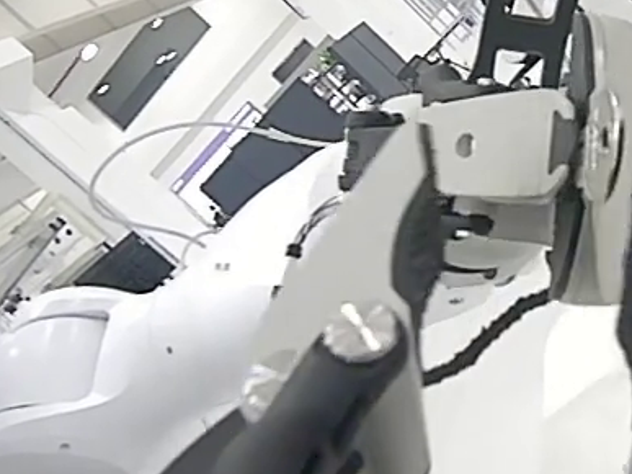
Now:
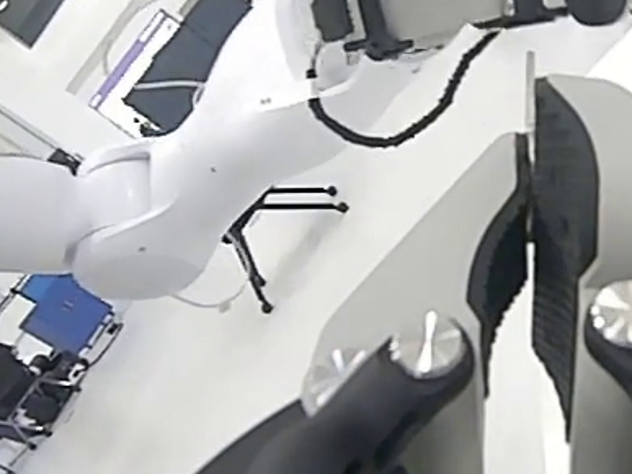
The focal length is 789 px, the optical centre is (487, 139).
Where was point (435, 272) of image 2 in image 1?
moved
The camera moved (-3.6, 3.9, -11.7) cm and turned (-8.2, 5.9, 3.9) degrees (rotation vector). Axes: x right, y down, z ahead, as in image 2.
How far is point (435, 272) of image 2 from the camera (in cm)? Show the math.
Same point in image 1: it moved, so can't triangulate
Depth ≈ 9.9 cm
